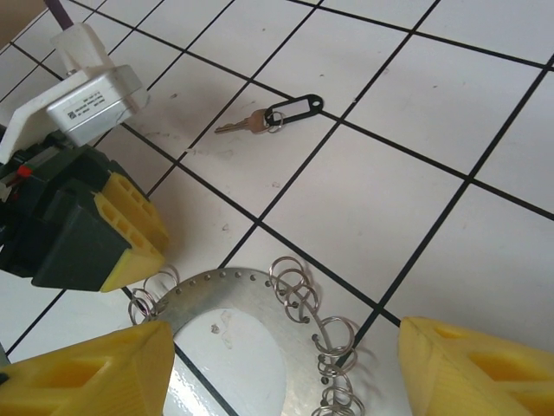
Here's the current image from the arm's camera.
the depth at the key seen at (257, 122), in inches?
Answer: 11.1 inches
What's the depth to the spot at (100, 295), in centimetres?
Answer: 25.9 centimetres
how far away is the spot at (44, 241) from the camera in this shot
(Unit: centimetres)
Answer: 18.5 centimetres
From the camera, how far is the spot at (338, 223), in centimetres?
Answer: 22.7 centimetres
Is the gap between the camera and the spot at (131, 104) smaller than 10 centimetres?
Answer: No
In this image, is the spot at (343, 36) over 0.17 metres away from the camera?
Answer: Yes
